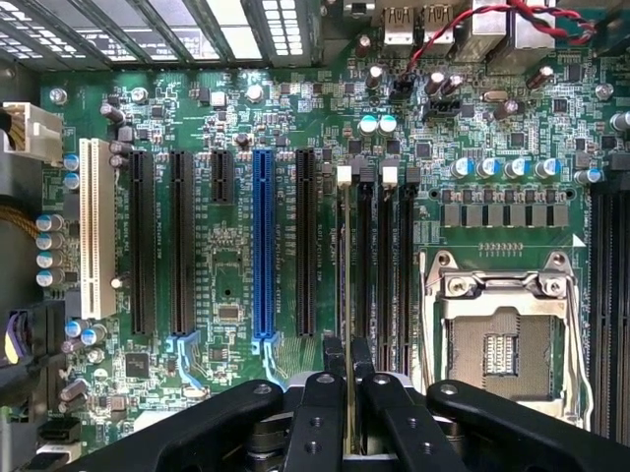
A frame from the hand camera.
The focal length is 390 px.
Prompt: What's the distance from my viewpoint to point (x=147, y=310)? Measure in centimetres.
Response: 18.9 cm.

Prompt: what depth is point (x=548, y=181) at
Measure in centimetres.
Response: 18.8 cm.

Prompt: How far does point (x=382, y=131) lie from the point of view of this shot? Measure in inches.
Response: 7.3 in.

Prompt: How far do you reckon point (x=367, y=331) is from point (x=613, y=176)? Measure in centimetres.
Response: 14.1 cm.

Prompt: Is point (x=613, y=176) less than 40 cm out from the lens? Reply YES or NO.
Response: YES.

